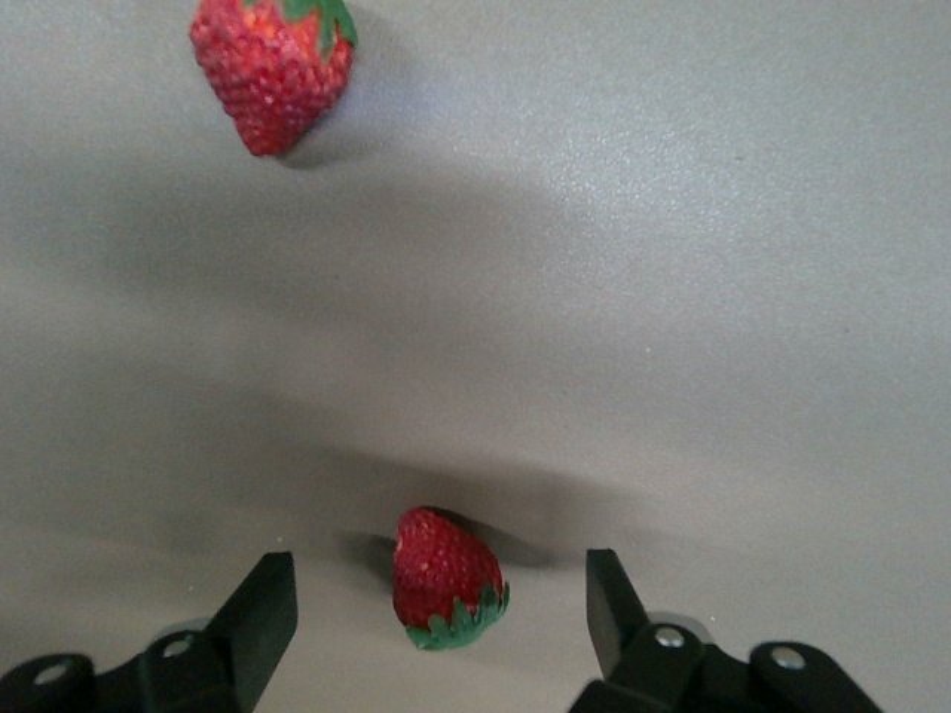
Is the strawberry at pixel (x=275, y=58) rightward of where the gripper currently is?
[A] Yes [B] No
[B]

